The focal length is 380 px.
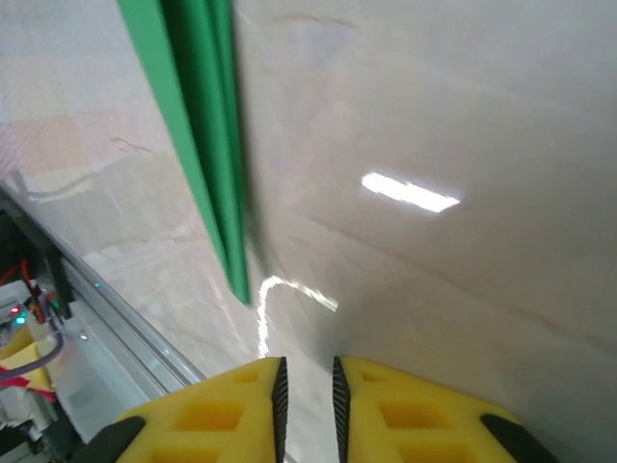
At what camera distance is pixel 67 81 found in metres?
0.153

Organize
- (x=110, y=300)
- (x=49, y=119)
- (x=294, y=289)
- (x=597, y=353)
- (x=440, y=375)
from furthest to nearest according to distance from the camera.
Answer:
(x=110, y=300) → (x=49, y=119) → (x=294, y=289) → (x=440, y=375) → (x=597, y=353)

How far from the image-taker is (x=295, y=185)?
0.083m

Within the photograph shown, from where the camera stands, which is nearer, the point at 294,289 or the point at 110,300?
the point at 294,289

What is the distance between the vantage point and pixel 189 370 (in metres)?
0.173

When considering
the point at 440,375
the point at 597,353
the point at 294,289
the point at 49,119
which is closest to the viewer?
the point at 597,353

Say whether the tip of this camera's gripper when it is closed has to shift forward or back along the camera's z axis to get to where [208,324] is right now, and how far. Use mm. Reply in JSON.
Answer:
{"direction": "forward", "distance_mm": 48}

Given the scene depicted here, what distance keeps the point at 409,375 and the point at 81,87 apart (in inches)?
6.06

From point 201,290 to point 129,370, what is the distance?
0.551 ft

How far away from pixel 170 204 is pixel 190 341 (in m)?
0.065

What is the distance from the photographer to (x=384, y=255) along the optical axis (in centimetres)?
7.3

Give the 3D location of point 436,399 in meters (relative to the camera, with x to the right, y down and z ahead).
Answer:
(0.024, 0.031, 0.069)

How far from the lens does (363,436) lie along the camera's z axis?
0.060 metres

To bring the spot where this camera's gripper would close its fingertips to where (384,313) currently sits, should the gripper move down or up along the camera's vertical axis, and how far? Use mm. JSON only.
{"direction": "up", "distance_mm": 18}

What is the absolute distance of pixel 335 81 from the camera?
0.219 feet

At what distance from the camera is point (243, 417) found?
6.4cm

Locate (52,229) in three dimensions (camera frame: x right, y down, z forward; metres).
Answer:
(-0.184, -0.003, 0.274)

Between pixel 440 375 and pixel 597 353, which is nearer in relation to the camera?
pixel 597 353

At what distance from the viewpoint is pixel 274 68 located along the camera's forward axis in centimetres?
7.5

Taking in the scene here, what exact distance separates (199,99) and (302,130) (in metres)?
0.028

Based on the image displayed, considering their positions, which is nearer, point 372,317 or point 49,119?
point 372,317

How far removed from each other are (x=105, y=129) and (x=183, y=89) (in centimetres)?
7.4

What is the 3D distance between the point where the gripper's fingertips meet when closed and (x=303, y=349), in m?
0.011

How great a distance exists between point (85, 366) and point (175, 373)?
0.883 ft

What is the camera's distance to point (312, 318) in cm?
9.5

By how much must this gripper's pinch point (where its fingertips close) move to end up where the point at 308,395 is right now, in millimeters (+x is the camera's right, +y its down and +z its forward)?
(0, 12, 17)

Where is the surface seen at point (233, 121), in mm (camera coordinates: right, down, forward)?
(-16, -26, 87)
